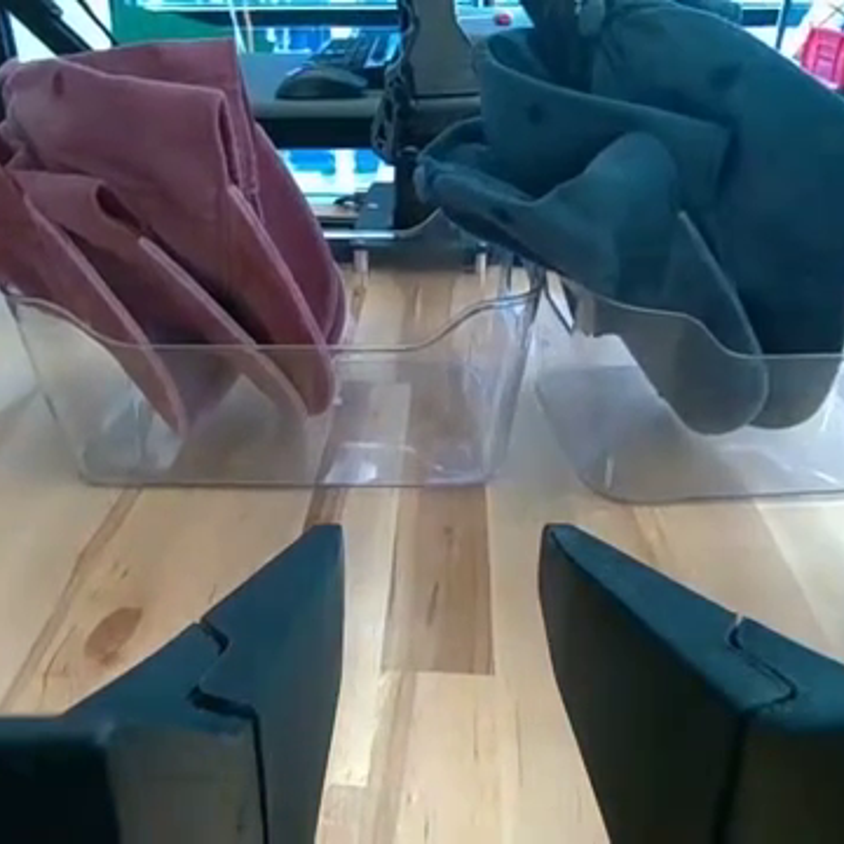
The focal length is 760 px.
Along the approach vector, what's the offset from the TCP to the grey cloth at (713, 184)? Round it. 23 cm from the fingertips.
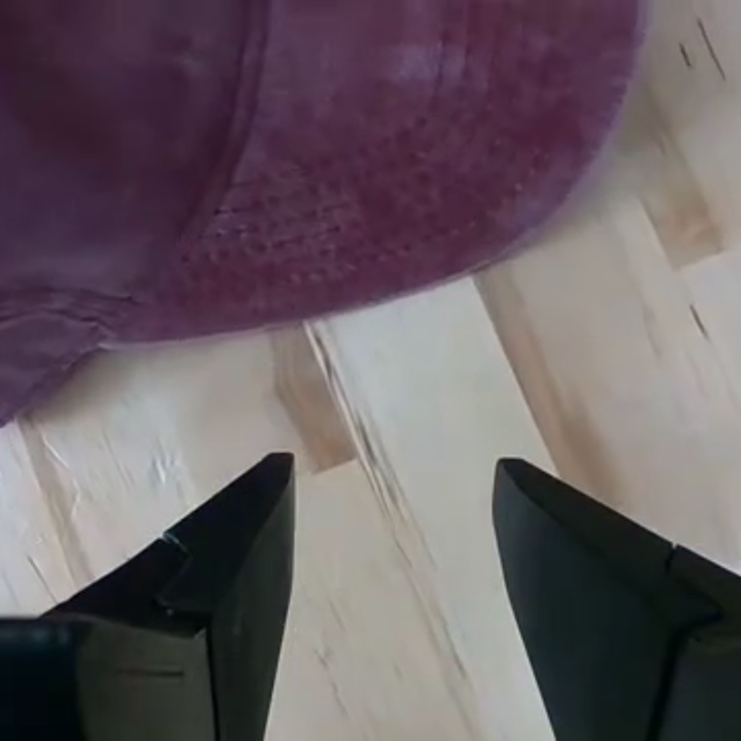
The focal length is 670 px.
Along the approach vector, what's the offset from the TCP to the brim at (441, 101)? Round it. 8 cm from the fingertips.
